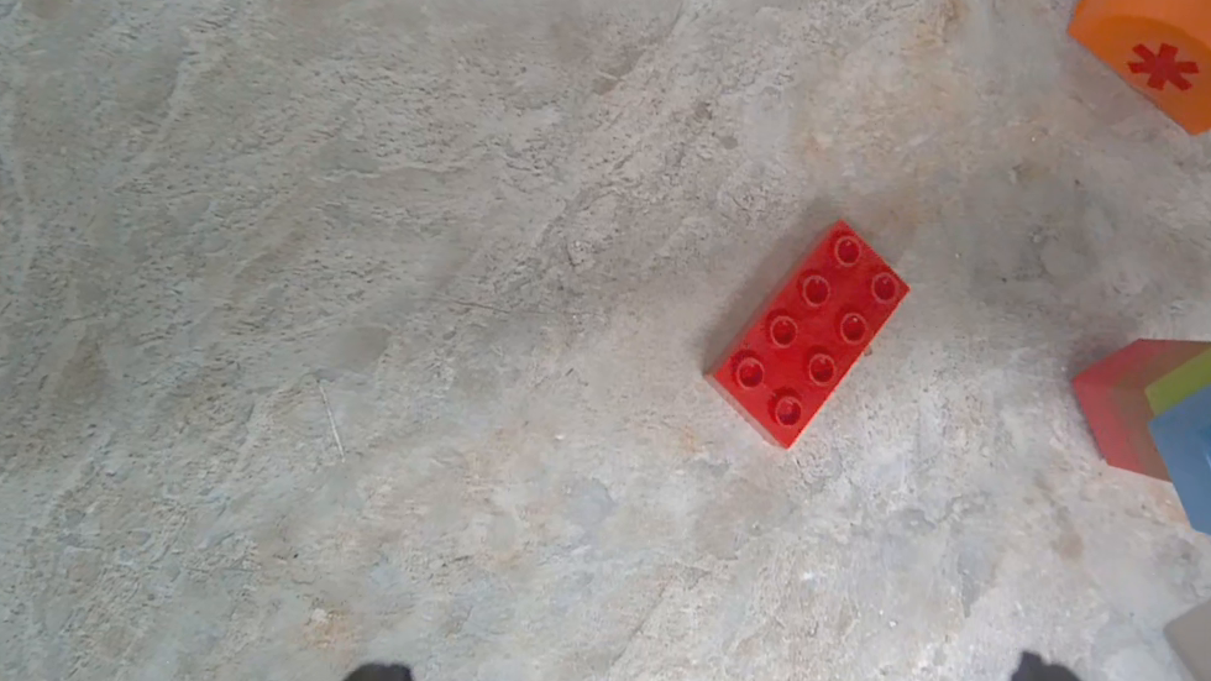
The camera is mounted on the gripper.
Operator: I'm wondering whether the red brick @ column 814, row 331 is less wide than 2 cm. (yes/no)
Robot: No.
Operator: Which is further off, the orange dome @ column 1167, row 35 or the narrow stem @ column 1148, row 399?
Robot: orange dome
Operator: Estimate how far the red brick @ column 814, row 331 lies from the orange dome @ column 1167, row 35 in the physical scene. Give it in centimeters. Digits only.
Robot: 15.8
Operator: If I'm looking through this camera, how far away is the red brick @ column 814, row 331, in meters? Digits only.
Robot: 0.254
